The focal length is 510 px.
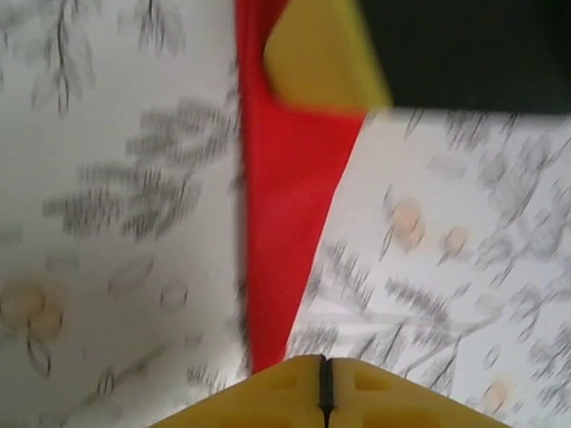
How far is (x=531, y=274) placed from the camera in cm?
16.9

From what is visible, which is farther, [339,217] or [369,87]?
[339,217]

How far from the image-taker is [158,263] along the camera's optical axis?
4.87 inches

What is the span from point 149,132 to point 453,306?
0.10m

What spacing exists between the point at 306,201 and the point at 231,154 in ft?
0.08

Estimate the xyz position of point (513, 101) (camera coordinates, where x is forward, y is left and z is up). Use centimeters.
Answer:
(8.8, -4.1, 2.0)

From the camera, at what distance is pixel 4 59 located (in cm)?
11.0

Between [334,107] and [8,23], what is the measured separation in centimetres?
7.2

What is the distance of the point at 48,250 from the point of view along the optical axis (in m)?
0.12

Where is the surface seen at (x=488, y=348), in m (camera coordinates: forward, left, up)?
(0.162, -0.066, -0.044)

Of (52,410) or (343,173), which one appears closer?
(52,410)

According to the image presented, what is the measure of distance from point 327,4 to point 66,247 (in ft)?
0.25

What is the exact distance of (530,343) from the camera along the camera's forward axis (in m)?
0.17

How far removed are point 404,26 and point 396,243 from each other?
0.238 feet

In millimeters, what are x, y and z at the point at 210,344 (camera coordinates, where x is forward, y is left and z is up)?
(129, 18, -33)

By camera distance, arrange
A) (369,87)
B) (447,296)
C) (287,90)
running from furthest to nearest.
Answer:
(447,296) → (287,90) → (369,87)

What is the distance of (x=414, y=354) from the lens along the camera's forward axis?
0.498 feet

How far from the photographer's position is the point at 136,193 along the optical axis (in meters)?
0.12

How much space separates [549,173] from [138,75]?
0.14 metres

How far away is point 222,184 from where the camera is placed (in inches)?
5.07

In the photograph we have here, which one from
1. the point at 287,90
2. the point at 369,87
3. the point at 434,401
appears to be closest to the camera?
the point at 434,401

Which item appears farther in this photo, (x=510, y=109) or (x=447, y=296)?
(x=447, y=296)

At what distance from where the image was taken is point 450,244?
0.16 meters
